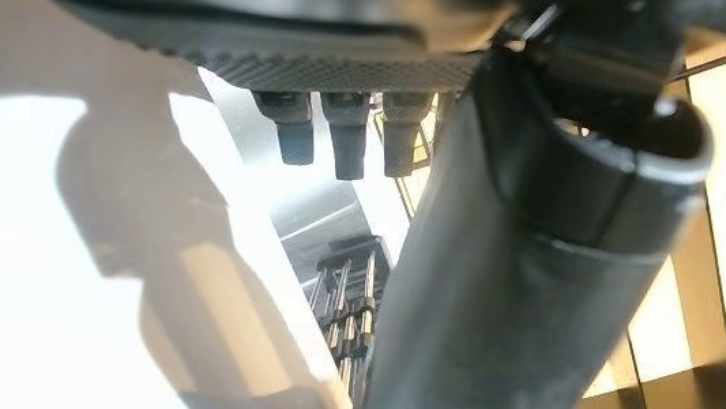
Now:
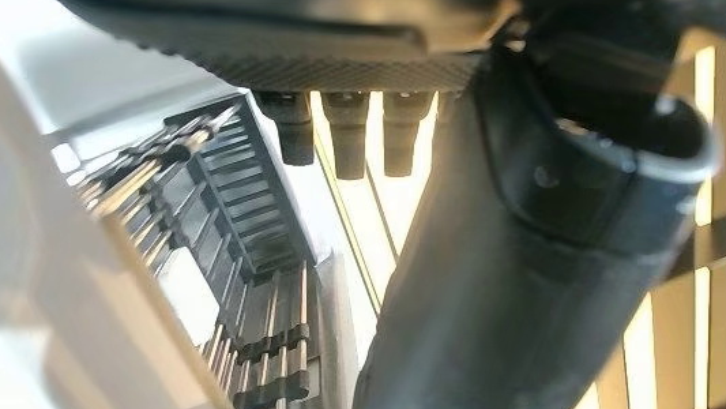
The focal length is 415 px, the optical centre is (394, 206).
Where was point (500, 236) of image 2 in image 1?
on the gripper
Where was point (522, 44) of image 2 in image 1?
on the gripper
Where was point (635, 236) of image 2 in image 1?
on the gripper
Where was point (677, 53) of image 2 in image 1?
on the gripper
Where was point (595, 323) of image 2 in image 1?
on the gripper
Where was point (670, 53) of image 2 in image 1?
on the gripper
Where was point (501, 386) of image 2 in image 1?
on the gripper
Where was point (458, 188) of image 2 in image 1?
on the gripper
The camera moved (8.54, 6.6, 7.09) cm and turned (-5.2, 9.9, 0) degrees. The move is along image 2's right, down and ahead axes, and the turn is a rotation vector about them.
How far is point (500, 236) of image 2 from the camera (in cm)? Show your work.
Same point in image 1: it moves with the camera, so can't triangulate
Depth ≈ 6.0 cm
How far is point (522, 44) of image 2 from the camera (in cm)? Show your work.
Same point in image 1: it moves with the camera, so can't triangulate
Depth ≈ 6.0 cm
